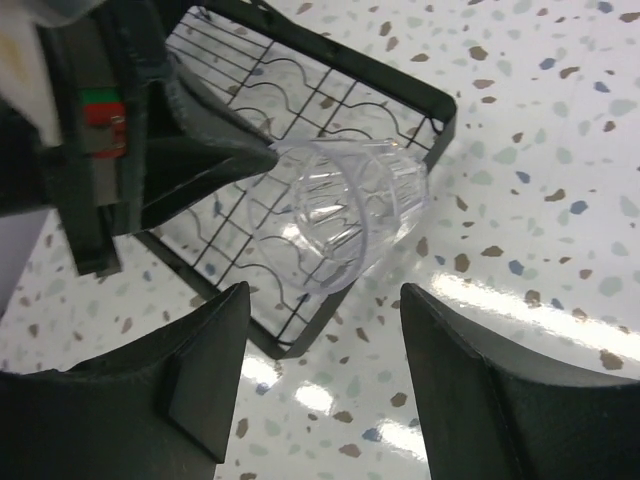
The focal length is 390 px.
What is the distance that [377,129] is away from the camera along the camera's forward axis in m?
0.44

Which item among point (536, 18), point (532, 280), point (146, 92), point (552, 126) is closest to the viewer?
point (146, 92)

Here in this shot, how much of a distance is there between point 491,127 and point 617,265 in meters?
0.18

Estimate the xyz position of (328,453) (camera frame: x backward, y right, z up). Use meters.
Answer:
(-0.380, 0.001, -0.202)

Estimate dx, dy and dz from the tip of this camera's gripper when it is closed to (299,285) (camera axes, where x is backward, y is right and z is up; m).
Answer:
(-0.254, -0.028, -0.022)

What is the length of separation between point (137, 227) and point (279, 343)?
25.8 centimetres

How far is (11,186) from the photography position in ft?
0.34

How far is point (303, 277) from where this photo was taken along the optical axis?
40.6cm

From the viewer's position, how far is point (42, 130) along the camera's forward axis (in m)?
0.09

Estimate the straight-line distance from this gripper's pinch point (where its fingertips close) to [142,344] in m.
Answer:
0.07

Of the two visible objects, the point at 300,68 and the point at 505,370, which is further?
the point at 300,68

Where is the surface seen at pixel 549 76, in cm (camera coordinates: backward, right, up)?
(-40.1, 22.9, 17.5)

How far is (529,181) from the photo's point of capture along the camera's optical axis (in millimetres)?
385

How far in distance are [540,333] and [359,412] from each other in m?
0.18

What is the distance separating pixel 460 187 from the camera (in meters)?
0.40

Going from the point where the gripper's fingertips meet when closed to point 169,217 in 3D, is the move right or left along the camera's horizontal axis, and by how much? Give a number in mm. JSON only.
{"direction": "left", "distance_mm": 71}

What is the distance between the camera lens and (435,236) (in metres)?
0.40

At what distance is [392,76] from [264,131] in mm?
166

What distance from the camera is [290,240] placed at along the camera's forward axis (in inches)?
16.66

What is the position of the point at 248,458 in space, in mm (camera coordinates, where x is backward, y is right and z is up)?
(-399, -81, -217)

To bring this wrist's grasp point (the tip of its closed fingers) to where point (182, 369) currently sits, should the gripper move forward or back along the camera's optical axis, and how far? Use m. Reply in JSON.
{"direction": "back", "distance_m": 0.068}

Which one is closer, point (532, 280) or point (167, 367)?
point (167, 367)

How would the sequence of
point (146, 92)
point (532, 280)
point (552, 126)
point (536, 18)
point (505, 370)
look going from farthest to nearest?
point (536, 18)
point (552, 126)
point (532, 280)
point (146, 92)
point (505, 370)

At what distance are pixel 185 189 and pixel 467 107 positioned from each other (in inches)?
13.52

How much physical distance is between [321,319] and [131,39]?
0.29 m

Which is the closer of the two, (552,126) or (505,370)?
(505,370)

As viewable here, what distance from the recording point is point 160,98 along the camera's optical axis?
11.7 cm
